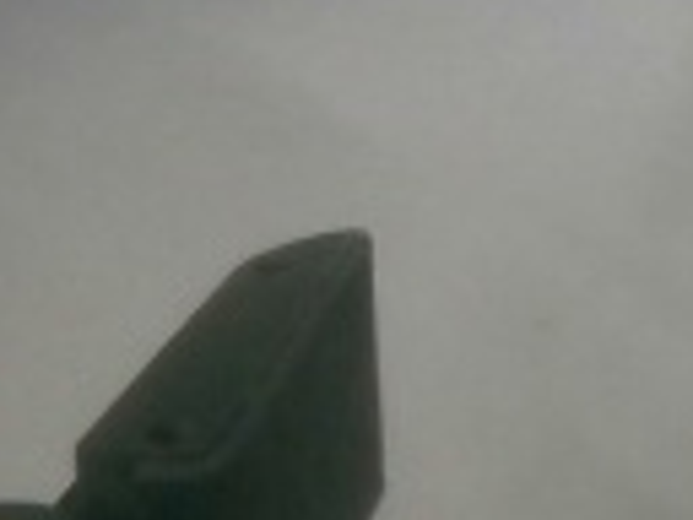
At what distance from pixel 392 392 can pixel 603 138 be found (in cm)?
4.9

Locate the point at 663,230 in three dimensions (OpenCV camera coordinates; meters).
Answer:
(0.042, -0.004, 0.154)

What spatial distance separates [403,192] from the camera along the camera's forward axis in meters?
0.171

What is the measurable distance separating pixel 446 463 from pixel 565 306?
26mm

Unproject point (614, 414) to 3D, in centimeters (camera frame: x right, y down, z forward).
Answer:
(3.2, 1.9, 13.9)

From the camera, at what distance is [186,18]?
0.684ft

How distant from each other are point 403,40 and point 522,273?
0.173ft

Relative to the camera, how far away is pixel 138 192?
7.29 inches

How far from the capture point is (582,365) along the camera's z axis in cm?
14.5

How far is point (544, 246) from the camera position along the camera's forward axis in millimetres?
158

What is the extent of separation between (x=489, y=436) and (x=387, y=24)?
3.15 inches

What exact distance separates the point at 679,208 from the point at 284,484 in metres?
0.095

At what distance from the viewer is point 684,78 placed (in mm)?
170

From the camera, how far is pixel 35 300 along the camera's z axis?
6.98 inches

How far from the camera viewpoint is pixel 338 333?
8.8 centimetres

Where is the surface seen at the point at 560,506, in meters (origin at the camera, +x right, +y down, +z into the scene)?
(0.025, 0.028, 0.135)

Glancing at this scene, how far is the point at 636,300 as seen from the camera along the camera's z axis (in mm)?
149

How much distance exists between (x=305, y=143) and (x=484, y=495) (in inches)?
2.63
